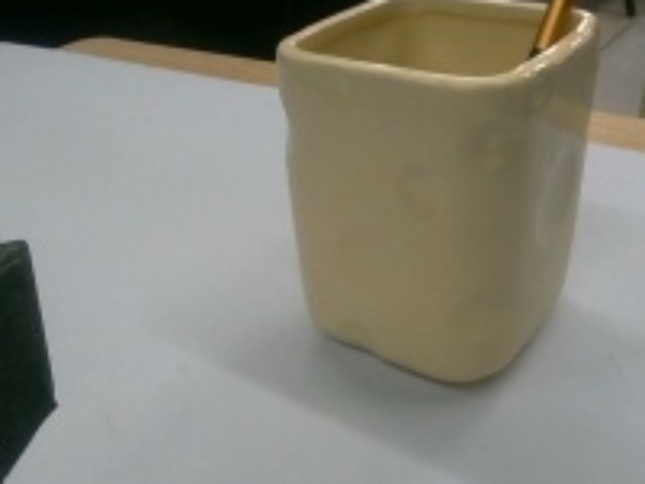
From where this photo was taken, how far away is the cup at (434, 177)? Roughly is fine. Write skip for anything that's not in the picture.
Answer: 196 mm.
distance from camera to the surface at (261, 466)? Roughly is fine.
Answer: 219 mm.
